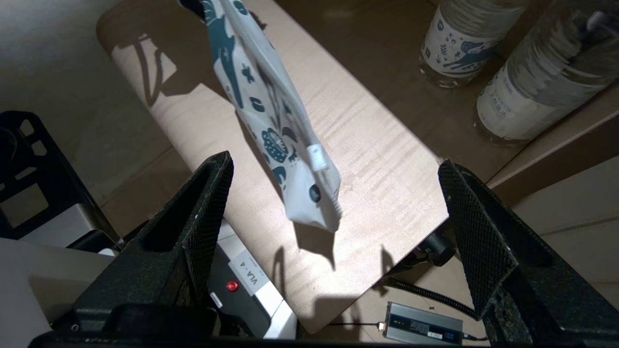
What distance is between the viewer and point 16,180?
490 mm

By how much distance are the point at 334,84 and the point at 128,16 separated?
0.290 meters

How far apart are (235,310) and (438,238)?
0.615m

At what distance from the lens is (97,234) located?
0.459m

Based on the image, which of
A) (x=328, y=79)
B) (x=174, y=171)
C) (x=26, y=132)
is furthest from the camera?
(x=174, y=171)

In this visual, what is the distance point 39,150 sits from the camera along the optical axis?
1.695 ft

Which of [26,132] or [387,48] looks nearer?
[387,48]

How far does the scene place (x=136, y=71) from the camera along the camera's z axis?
388mm

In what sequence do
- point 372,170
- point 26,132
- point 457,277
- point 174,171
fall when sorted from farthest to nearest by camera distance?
point 174,171 > point 457,277 > point 26,132 > point 372,170

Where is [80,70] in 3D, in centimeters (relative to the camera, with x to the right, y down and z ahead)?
(-104.9, -46.4, 143.4)

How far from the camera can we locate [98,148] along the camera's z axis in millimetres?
1267

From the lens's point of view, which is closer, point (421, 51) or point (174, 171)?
point (421, 51)

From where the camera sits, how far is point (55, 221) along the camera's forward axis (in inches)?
17.97

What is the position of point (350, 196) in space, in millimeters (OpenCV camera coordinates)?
(41, 24, 310)

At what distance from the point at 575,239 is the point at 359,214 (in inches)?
19.64

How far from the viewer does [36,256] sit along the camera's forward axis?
0.965 feet

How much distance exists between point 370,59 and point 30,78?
1.761 m

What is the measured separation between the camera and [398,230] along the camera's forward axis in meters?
0.294

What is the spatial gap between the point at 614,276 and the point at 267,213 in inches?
25.03

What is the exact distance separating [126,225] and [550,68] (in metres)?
1.257

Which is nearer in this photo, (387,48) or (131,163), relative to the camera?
(387,48)

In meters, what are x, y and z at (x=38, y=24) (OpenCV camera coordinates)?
(-1.358, -0.743, 1.582)

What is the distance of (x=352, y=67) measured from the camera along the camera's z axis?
36.6 cm
